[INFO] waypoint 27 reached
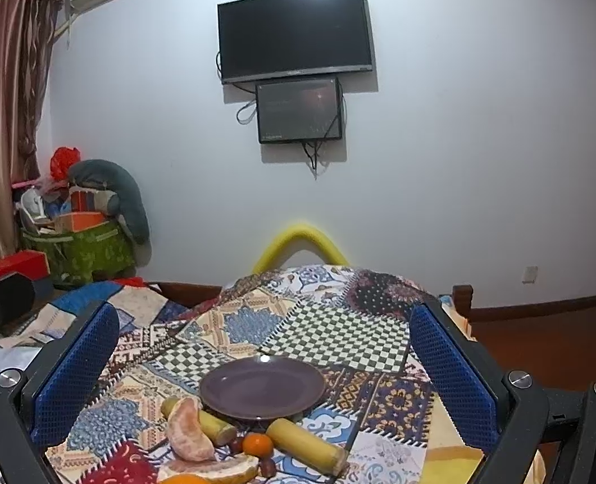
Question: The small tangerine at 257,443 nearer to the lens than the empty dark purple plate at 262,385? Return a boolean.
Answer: True

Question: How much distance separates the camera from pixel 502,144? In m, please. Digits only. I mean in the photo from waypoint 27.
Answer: 1.42

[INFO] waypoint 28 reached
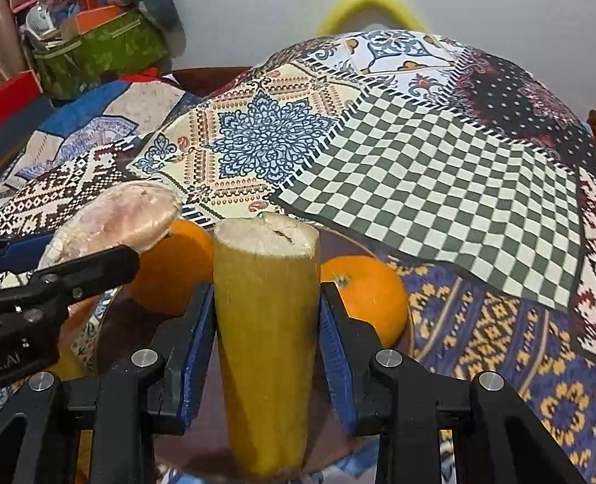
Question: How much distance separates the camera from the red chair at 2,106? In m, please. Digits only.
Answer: 0.69

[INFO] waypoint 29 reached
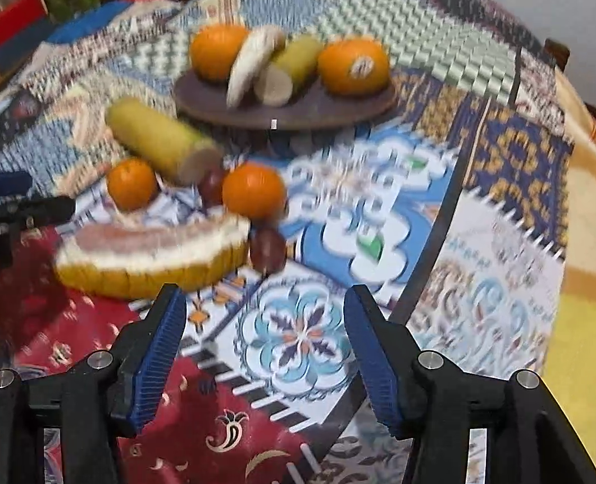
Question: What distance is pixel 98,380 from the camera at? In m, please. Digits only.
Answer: 0.07

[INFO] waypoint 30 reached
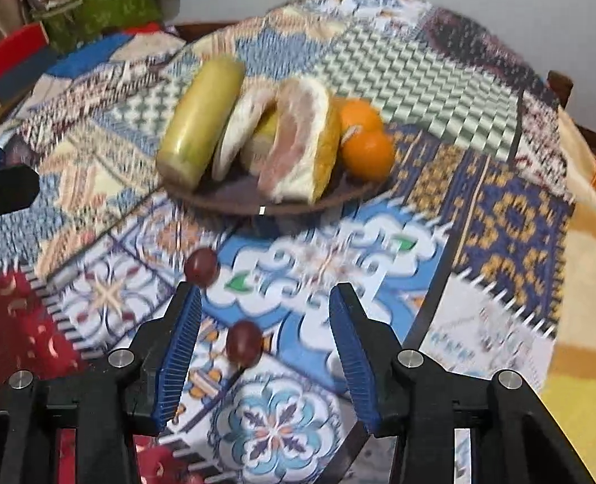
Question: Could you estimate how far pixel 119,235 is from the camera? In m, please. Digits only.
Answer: 0.23

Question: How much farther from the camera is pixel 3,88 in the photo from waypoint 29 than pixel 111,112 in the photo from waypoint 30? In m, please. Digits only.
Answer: 0.34

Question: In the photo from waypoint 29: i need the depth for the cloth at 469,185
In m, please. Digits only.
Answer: 0.21

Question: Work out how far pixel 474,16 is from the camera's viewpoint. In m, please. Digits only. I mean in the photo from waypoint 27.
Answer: 1.26

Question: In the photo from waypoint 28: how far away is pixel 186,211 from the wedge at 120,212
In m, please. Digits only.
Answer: 0.15

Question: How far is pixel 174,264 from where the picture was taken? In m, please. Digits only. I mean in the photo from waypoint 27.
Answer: 1.90

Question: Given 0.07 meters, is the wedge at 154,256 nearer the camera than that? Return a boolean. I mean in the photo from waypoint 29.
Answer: False

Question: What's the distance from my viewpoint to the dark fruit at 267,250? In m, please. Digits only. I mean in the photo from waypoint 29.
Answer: 0.17

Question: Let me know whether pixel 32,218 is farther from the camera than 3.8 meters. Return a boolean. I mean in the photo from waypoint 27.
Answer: False

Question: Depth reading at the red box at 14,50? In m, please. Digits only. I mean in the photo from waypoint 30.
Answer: 0.68

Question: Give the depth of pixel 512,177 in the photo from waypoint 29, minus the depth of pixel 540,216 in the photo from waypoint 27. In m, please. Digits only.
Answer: -1.25

